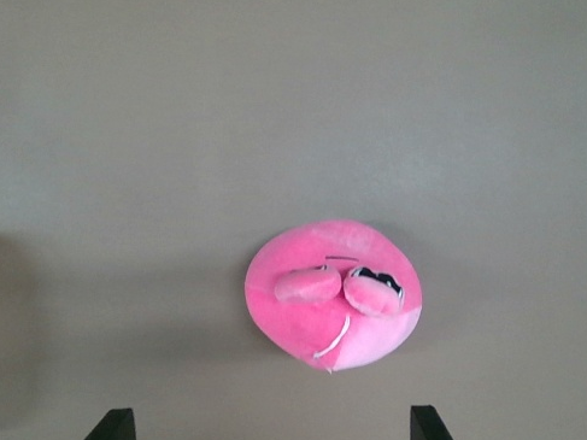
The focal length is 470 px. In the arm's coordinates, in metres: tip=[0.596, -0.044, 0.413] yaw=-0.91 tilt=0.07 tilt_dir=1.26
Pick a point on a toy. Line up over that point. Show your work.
Toy: pixel (332, 291)
Going straight down, the gripper lands at: (300, 298)
Offset right in the picture ~ 0.026 m
Offset up in the picture ~ 0.006 m
Picture right, in the arm's axes = (cos(yaw), sin(yaw)) = (cos(-0.91), sin(-0.91)) = (0.614, -0.790)
Picture up, in the arm's axes = (-sin(yaw), cos(yaw)) = (0.790, 0.614)
Move = offset right * picture right + offset up * picture up = 0.026 * (0.614, -0.790) + 0.006 * (0.790, 0.614) = (0.021, -0.017) m
Target = tip + move = (0.596, -0.044) + (0.021, -0.017) = (0.617, -0.061) m
Length of the move = sqrt(0.021**2 + (-0.017)**2) = 0.027 m
Already lined up (within 0.02 m)? 0.027 >= 0.02, so no
